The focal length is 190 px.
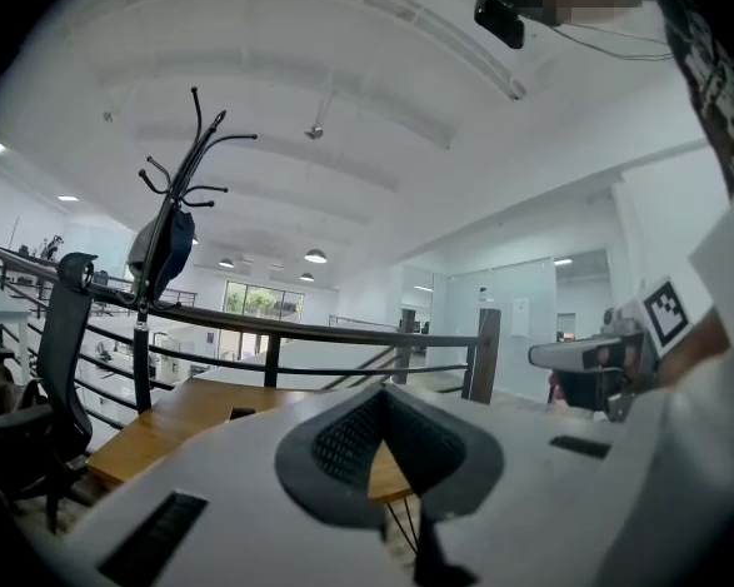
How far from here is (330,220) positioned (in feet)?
15.796

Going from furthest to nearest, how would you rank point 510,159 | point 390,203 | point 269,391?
point 390,203 → point 510,159 → point 269,391

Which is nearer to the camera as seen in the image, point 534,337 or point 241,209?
point 534,337

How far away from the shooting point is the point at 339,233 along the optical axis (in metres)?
5.355

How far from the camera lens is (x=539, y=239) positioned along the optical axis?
2.520 metres

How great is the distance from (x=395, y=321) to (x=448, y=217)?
2191 millimetres

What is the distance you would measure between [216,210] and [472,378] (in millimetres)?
6752

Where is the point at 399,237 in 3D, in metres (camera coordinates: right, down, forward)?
(0.589, -1.031, 3.333)

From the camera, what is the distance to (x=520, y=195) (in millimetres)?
1283

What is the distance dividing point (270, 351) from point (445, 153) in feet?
10.860

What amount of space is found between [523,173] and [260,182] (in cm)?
472.8

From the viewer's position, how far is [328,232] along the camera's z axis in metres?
5.346

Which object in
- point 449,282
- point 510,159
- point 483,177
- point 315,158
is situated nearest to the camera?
point 510,159

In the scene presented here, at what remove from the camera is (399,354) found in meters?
2.748

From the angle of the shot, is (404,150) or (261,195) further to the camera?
(261,195)

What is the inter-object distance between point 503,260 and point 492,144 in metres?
2.386

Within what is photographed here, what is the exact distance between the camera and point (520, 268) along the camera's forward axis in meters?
2.993

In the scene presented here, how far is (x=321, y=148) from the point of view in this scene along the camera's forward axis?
2.798m

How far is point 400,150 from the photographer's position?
267.8cm

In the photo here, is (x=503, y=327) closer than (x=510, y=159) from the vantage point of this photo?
No

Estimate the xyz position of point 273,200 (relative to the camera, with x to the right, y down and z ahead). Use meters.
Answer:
(-2.308, -2.256, 4.116)

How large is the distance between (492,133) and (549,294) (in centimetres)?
266.5

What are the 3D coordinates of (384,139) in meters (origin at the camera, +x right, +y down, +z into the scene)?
(0.255, -2.458, 2.512)
